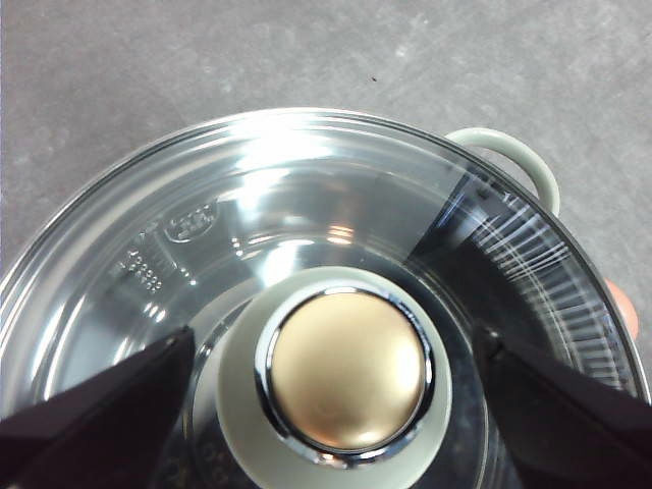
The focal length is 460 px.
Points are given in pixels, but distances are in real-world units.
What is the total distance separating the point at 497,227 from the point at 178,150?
0.147 metres

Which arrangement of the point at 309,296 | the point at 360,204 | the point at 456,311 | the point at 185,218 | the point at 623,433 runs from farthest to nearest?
the point at 456,311, the point at 360,204, the point at 185,218, the point at 309,296, the point at 623,433

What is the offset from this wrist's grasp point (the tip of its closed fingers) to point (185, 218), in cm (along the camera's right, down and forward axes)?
(-6.6, -3.9, 7.5)

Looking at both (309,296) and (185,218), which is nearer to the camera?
(309,296)

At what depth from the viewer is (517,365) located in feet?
0.349

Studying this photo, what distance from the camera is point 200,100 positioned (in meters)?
0.371

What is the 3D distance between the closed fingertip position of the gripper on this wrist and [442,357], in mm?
34

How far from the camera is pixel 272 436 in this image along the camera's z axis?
0.129 m

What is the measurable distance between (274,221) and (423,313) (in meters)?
0.104

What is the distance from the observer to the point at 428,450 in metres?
0.134

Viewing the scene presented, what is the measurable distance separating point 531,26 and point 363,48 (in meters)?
0.166

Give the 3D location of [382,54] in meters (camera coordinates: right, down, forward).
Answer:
(0.043, -0.168, 0.408)

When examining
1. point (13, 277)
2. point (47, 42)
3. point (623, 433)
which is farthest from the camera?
point (47, 42)

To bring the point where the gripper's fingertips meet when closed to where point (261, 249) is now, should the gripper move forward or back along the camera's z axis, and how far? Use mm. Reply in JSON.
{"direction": "forward", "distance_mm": 98}

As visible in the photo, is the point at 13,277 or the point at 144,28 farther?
the point at 144,28

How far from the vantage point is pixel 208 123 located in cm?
20.2

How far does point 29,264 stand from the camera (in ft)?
0.577

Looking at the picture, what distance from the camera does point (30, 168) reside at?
34.0cm

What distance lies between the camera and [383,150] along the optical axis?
21.4cm

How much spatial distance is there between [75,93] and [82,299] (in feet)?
0.834

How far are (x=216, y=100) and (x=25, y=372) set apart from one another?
0.265m

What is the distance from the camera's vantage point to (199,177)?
203mm

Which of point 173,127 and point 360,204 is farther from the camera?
point 173,127

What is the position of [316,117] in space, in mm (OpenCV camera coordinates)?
(-8, -58, 209)

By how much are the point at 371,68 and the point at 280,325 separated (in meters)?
0.331

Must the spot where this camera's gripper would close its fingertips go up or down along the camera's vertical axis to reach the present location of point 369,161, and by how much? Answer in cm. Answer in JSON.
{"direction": "up", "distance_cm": 6.6}

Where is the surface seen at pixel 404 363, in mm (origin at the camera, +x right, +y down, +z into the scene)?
(18, 31, 120)
